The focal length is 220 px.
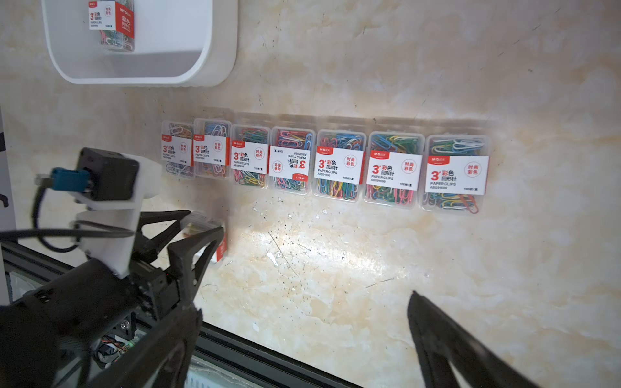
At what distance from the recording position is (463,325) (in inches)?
9.48

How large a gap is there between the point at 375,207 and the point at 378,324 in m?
0.138

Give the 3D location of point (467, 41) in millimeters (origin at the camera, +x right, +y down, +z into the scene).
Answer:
(155, -129, 205)

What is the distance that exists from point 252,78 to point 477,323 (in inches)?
14.52

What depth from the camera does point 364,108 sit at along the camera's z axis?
0.785 ft

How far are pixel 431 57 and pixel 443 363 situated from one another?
238 mm

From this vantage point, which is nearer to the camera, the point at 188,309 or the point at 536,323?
the point at 188,309

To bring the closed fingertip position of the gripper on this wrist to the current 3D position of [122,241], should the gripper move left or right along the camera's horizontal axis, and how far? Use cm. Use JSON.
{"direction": "left", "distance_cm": 15.0}

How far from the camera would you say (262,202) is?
0.955ft

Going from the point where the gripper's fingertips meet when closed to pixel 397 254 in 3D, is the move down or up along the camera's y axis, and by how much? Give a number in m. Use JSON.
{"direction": "down", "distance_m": 0.021}

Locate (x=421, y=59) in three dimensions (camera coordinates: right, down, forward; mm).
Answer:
(119, -119, 217)

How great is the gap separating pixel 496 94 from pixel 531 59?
0.034m

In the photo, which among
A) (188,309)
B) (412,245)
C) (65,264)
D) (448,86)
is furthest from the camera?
(65,264)

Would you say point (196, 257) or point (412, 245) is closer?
point (412, 245)

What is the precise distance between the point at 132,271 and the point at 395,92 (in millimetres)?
292

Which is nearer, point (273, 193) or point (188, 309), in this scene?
point (188, 309)

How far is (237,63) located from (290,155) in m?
0.135

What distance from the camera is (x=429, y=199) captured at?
0.703ft

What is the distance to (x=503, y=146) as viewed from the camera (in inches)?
8.19

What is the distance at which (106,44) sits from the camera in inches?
11.77

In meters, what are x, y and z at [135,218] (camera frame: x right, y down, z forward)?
(-0.139, 0.023, 0.180)

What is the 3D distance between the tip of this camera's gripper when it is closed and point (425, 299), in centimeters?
5.0

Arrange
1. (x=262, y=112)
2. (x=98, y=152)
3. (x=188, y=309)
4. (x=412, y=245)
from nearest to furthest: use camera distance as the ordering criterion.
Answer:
(x=188, y=309)
(x=98, y=152)
(x=412, y=245)
(x=262, y=112)

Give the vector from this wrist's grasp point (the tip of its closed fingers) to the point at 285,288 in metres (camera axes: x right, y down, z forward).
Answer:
(-0.025, 0.079, 0.205)

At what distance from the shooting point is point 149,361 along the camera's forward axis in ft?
0.219

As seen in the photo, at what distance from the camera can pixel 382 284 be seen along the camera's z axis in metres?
0.261

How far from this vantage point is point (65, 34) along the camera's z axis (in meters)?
0.282
